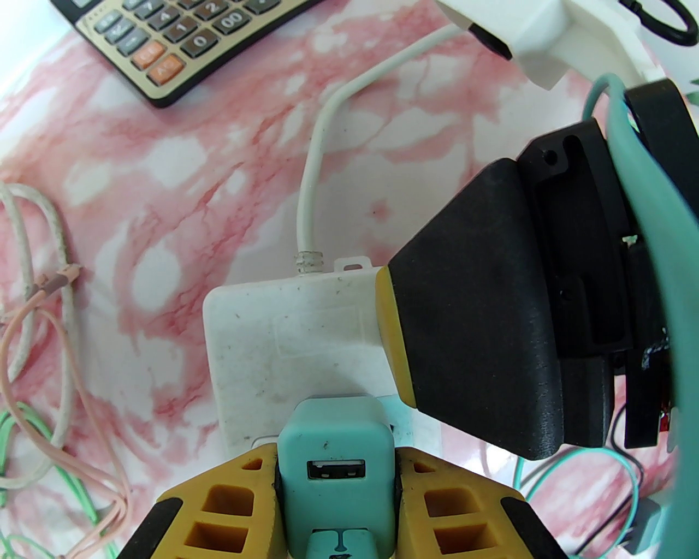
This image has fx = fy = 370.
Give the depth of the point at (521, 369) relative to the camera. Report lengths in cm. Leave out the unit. 6.1
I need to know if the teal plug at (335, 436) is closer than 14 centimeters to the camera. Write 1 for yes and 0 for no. 1
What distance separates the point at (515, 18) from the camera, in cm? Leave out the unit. 6.9
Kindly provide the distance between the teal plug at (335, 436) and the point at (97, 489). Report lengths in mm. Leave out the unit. 157
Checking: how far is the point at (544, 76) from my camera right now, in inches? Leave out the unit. 3.5
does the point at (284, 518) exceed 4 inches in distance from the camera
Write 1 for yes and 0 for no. 0
